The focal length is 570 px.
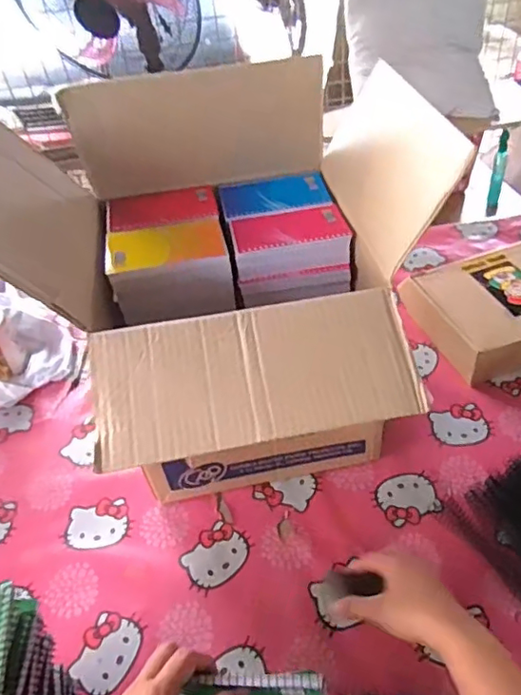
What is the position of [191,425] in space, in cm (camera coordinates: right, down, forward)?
(-5.9, 7.1, 49.8)

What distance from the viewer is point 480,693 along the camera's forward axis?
41.5 centimetres

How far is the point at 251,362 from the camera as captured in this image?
0.528 m

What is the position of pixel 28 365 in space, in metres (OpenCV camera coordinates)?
(-0.374, 0.036, 0.958)

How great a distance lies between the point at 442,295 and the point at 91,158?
53.9 centimetres

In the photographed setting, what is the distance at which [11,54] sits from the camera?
1.731m

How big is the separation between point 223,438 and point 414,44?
5.201ft

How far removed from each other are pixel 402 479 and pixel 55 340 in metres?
0.623

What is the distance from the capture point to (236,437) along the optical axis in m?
0.491

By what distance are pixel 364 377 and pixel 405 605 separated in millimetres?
214

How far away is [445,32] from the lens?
1.650 metres

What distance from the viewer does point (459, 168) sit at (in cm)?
51.5

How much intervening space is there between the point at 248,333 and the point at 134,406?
12.5cm

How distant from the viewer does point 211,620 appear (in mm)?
621

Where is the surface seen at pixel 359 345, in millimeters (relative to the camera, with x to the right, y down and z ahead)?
(95, 1, 532)

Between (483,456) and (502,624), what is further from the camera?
(483,456)

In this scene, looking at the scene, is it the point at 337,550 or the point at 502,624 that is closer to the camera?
the point at 502,624

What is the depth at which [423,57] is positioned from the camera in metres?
1.692

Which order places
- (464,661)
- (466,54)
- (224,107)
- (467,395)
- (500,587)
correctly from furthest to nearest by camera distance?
(466,54)
(467,395)
(224,107)
(500,587)
(464,661)

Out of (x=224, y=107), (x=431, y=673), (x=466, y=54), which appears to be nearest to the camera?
(x=431, y=673)

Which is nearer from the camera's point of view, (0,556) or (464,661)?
(464,661)

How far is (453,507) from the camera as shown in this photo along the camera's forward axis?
27.03 inches

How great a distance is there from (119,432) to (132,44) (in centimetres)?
149.6
